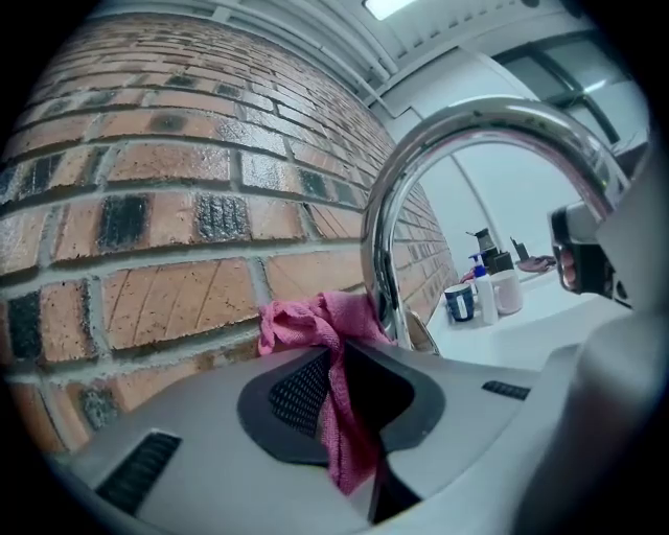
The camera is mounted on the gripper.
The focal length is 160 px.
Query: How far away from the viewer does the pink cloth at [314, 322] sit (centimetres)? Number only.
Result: 10.2
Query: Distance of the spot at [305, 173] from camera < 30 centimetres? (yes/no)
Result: Yes.
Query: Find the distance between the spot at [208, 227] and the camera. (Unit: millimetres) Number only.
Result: 101
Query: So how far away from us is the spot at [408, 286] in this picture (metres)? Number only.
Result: 0.317
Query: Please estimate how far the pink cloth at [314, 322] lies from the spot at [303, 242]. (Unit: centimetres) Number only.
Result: 8.9
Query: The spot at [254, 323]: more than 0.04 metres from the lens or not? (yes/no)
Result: Yes.
